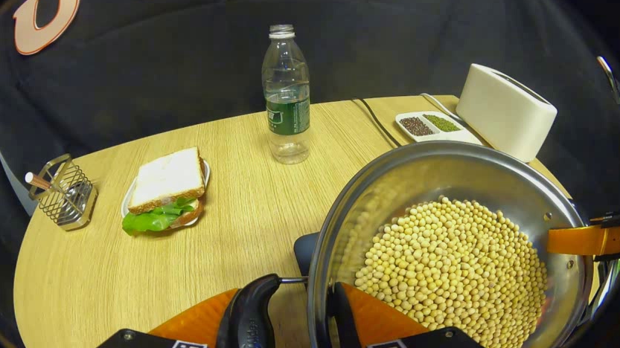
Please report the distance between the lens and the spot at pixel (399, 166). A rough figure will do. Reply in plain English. The distance between the lens and the spot at pixel (399, 166) is 181 mm.
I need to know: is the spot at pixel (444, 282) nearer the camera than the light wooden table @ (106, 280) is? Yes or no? yes
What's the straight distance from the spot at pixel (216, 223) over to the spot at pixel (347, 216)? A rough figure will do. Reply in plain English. Going straight from the spot at pixel (216, 223) to the spot at pixel (347, 216) covers 190 mm.
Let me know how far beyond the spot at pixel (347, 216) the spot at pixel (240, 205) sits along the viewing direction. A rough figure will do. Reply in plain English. Taking the spot at pixel (347, 216) as the reference, the spot at pixel (240, 205) is farther away by 146 mm.
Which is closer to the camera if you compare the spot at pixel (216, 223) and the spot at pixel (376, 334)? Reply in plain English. Of the spot at pixel (376, 334) and the spot at pixel (216, 223), the one nearer the lens is the spot at pixel (376, 334).
